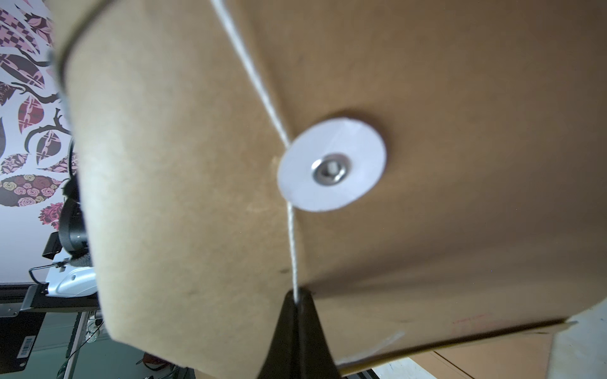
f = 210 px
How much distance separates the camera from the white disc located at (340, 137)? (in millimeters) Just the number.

49

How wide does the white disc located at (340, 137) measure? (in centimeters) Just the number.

3

